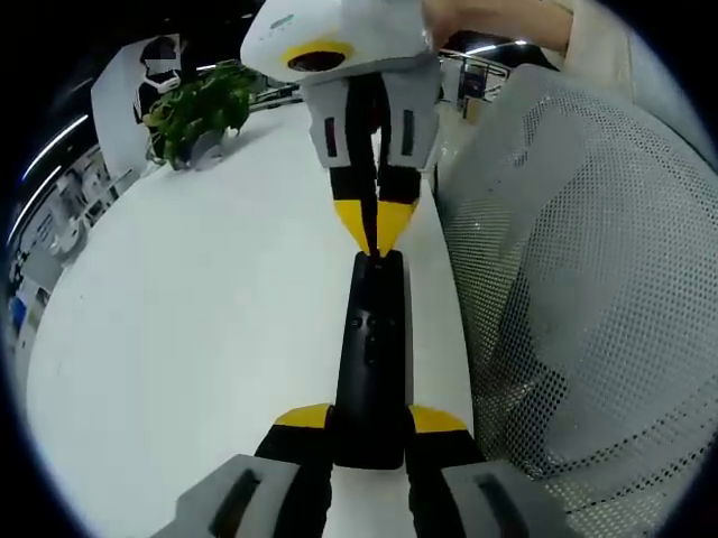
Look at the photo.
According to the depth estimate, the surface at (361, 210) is 0.15 m from the camera.
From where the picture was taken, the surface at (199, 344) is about 0.15 m away.
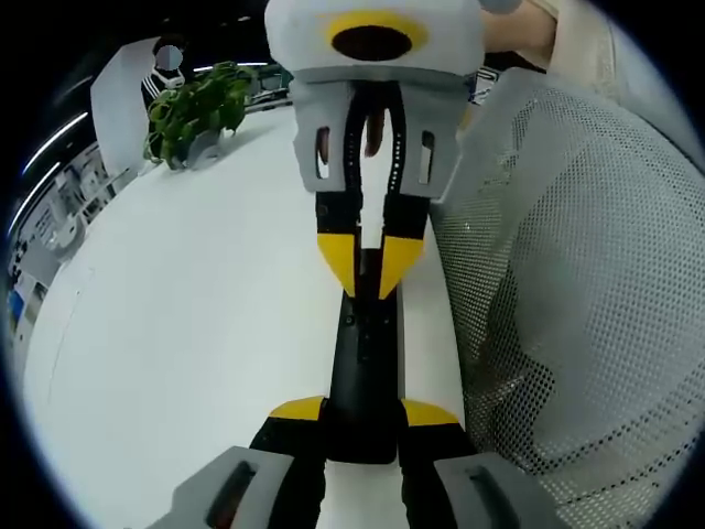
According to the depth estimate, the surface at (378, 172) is 0.32 m from the camera.
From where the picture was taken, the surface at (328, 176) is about 0.11 m away.
